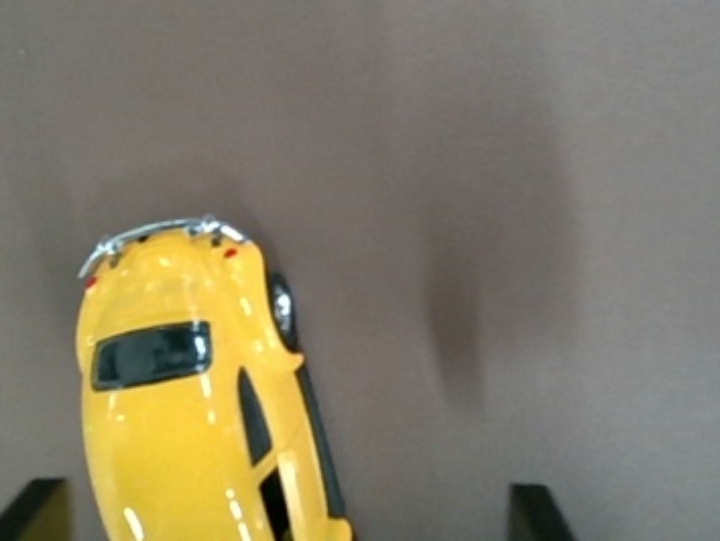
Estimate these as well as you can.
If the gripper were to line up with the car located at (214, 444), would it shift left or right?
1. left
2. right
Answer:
1
